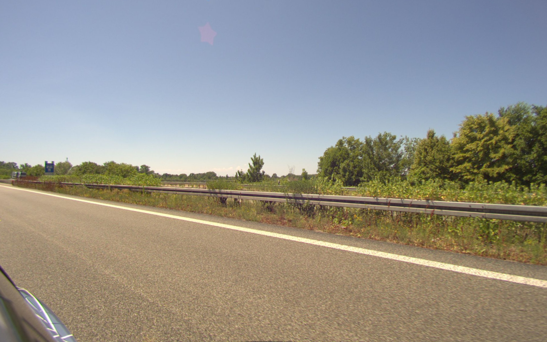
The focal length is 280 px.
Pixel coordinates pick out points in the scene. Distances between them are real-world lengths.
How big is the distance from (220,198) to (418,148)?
30748mm

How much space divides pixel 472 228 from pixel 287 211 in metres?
5.02

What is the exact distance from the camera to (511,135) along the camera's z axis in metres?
23.7

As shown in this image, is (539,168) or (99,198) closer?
(99,198)

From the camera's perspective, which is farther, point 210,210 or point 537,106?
point 537,106

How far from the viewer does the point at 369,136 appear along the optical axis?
110ft

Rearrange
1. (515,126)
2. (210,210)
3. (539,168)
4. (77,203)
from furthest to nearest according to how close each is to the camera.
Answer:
1. (515,126)
2. (539,168)
3. (77,203)
4. (210,210)

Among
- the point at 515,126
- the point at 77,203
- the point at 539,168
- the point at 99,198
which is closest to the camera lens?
the point at 77,203

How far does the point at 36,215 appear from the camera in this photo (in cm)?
1068

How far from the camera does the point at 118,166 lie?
76523mm

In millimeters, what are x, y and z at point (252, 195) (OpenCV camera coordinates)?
(-621, 927, 10499)

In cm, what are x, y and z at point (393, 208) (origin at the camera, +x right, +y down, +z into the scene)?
(309, 93, 711)

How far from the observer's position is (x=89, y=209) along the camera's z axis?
11974mm

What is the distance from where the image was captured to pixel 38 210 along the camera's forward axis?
1224cm

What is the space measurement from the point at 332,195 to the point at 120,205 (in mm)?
10344

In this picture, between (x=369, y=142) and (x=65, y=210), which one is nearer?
(x=65, y=210)

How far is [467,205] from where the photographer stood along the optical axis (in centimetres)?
608

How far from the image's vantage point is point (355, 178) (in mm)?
33335

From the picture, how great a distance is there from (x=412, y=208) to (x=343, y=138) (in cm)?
3397

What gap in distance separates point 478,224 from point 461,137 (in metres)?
24.8

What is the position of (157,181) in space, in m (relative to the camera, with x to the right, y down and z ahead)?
(-6.54, 0.66, 16.57)

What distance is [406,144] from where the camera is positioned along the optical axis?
34.4m

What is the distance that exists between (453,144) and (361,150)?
1141 centimetres
